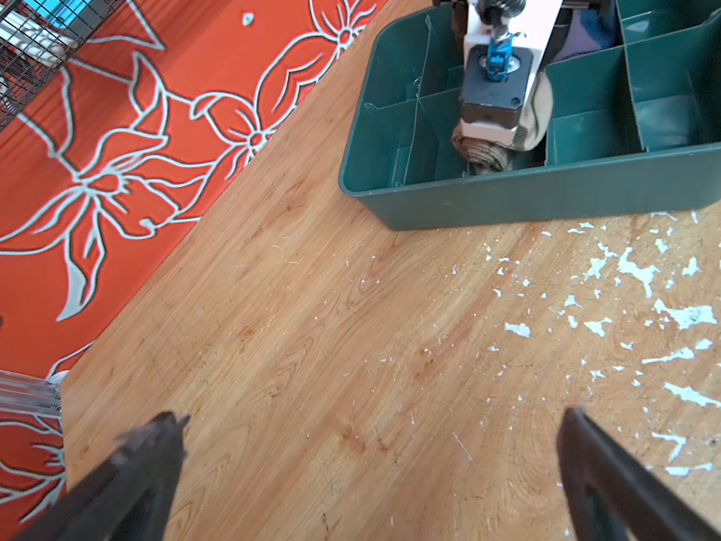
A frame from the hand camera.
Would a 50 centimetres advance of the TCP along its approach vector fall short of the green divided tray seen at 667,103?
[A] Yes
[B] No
B
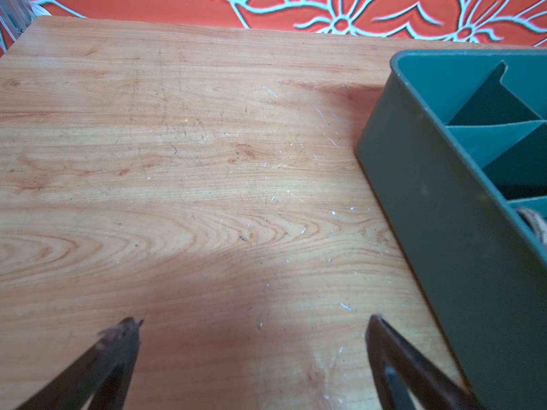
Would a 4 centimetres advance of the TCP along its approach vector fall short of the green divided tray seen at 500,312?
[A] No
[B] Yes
A
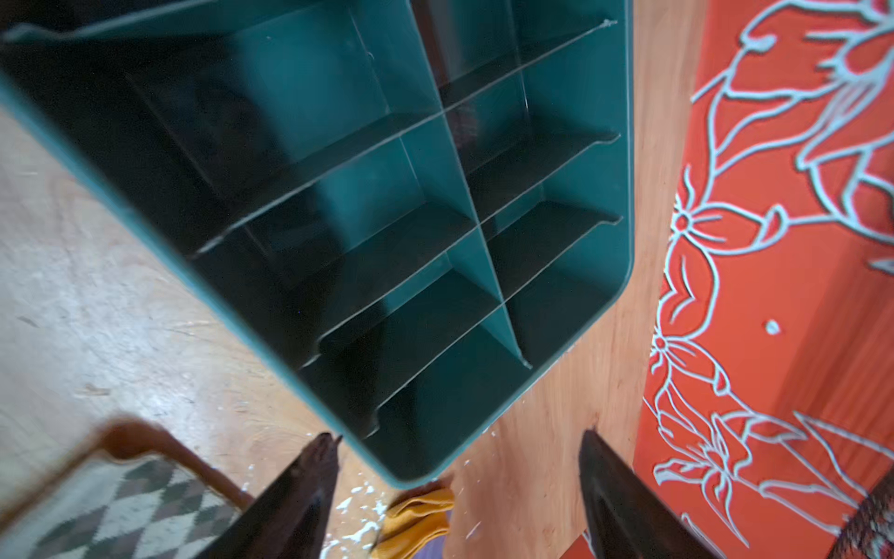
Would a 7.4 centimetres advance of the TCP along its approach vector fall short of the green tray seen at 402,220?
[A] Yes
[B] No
A
